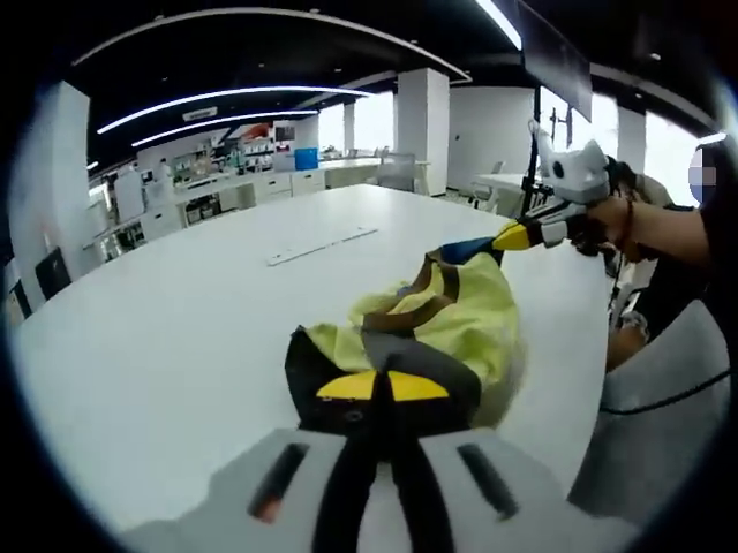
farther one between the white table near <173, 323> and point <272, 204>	Point <272, 204>
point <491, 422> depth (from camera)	18.3 cm
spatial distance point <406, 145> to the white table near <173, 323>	479.4 cm
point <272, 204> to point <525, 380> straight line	104.3 cm
